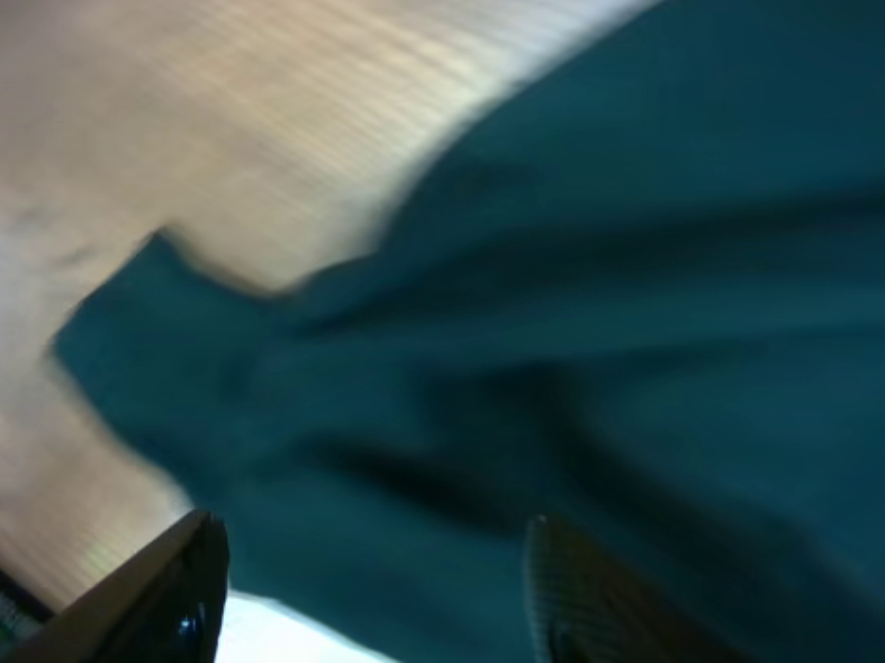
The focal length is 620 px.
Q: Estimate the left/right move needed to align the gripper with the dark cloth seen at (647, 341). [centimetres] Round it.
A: right 11
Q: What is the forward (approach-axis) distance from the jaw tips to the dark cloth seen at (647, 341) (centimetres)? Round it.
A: 15
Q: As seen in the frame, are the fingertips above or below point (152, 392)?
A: below
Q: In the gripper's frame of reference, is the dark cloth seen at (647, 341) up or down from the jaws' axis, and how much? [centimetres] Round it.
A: down 4
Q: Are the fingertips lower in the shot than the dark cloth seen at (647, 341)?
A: yes
